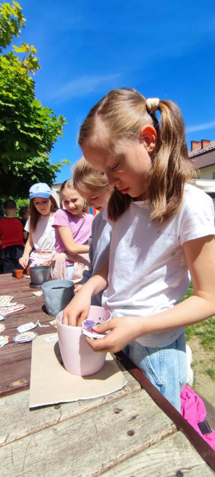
Input: i need the depth for the girl in pink shirt located at 72,225
Measure in centimetres.
Output: 161.9 cm.
Input: Across, is the paper scrap on table located at 66,380 bigger than 10 cm? (yes/no)
Output: Yes.
Input: Test: the pink flower pot located at 79,346 width greater than 30 cm? (yes/no)
Output: No.
Input: Which is nearer in depth, the blue denim jeans located at 162,367 or the girl wearing cap located at 40,227?
Output: The blue denim jeans.
Input: Along whichever side is longest, how long is the pink flower pot located at 79,346 in centimetres?
Output: 16.6 cm.
